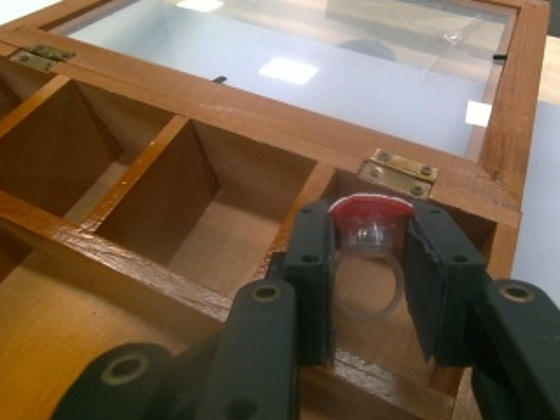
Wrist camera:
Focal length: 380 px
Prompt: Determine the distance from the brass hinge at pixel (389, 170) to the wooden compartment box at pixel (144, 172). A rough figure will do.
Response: ~0.09 m.

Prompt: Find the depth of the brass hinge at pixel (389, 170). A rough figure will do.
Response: ~0.14 m.

